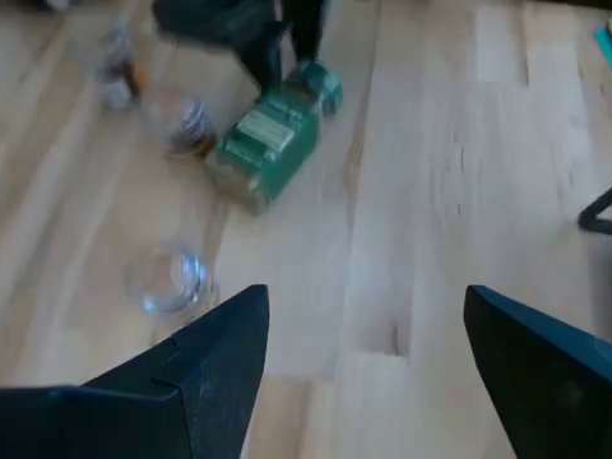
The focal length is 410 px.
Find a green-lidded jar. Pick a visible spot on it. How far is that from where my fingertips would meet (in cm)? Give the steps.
Where the fingertips would meet: at (368, 302), depth ≈ 10.9 cm
Green-lidded jar: at (259, 154), depth ≈ 26.2 cm
Ahead = object depth − fingertip depth = 26.2 − 10.9 = 15.3 cm
Right of the fingertips ≈ -5.5 cm
Down from the fingertips ≈ -6.8 cm
Total distance = √(ahead² + right² + down²) = √(15.3² + (-5.5)² + (-6.8)²) = 17.6 cm
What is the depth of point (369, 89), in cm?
33.7
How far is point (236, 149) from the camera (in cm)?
26.3
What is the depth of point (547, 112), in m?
0.330
